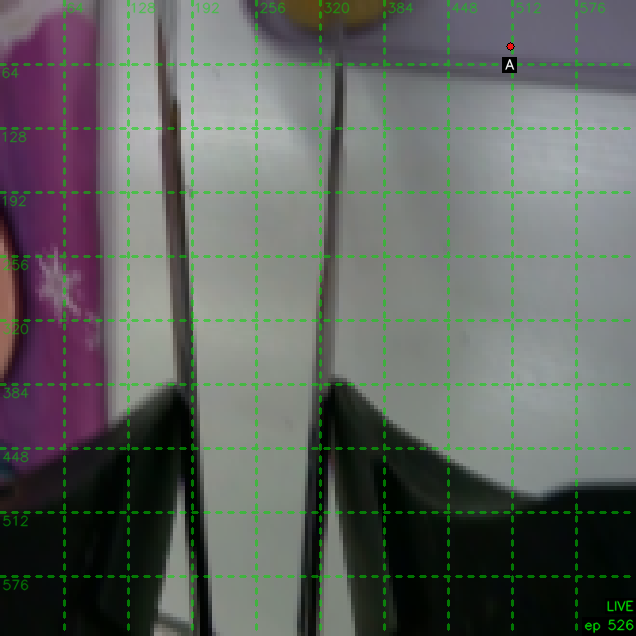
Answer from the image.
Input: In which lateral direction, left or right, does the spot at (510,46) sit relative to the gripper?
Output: right
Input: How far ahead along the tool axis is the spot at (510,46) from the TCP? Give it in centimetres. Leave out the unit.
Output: 13.9
